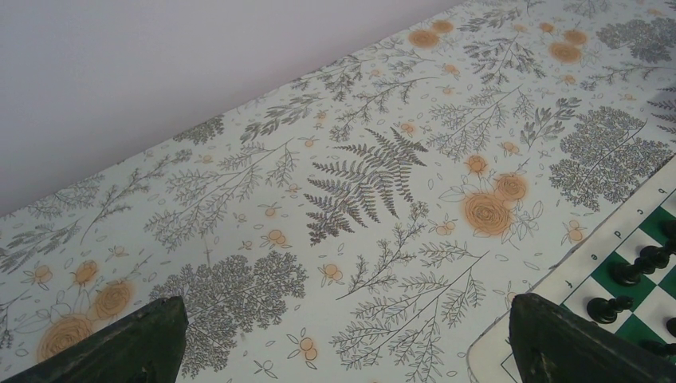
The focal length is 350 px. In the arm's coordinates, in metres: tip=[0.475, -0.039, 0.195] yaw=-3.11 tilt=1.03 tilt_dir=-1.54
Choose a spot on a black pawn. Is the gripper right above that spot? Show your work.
Black pawn: at (604, 309)
Where the gripper would land: (348, 380)
Error right in the picture ~ 0.197 m
Error up in the picture ~ 0.046 m
Picture right, in the arm's axes = (cos(yaw), sin(yaw)) = (cos(-3.11), sin(-3.11)) = (-1.000, -0.032)
Picture up, in the arm's axes = (-sin(yaw), cos(yaw)) = (0.032, -1.000)
Move = error right * picture right + error up * picture up = 0.197 * (-1.000, -0.032) + 0.046 * (0.032, -1.000) = (-0.196, -0.052) m
Target = tip + move = (0.475, -0.039) + (-0.196, -0.052) = (0.279, -0.091) m
Distance to move = sqrt((-0.196)**2 + (-0.052)**2) = 0.203 m
Lined up (within 0.02 m)? 0.203 >= 0.02, so no
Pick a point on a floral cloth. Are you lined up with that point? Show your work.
Floral cloth: at (348, 217)
Where the gripper would land: (348, 380)
Error right in the picture ~ 0.002 m
Error up in the picture ~ 0.133 m
Picture right, in the arm's axes = (cos(yaw), sin(yaw)) = (cos(-3.11), sin(-3.11)) = (-1.000, -0.032)
Picture up, in the arm's axes = (-sin(yaw), cos(yaw)) = (0.032, -1.000)
Move = error right * picture right + error up * picture up = 0.002 * (-1.000, -0.032) + 0.133 * (0.032, -1.000) = (0.002, -0.133) m
Target = tip + move = (0.475, -0.039) + (0.002, -0.133) = (0.477, -0.172) m
Distance to move = sqrt(0.002**2 + (-0.133)**2) = 0.133 m
Lined up (within 0.02 m)? 0.133 >= 0.02, so no
